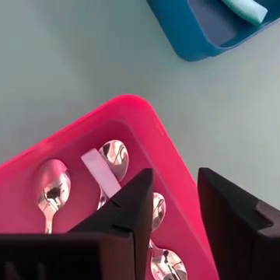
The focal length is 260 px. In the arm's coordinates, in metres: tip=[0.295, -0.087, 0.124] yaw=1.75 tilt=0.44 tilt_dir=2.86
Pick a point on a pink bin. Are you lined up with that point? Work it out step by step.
Pink bin: pixel (166, 148)
Going straight down, the gripper lands at: (139, 167)
Offset right in the image: about 0.012 m
Offset up in the image: about 0.018 m
Image right, in the arm's axes = (cos(yaw), sin(yaw)) = (cos(1.75), sin(1.75)) = (-0.178, 0.984)
Image up, in the arm's axes = (-sin(yaw), cos(yaw)) = (-0.984, -0.178)
Move = offset right * image right + offset up * image up = 0.012 * (-0.178, 0.984) + 0.018 * (-0.984, -0.178) = (-0.020, 0.009) m
New position = tip + move = (0.295, -0.087) + (-0.020, 0.009) = (0.275, -0.078) m
Distance to move = sqrt((-0.020)^2 + 0.009^2) = 0.022 m
Lined up (within 0.02 m)? 0.022 >= 0.02, so no
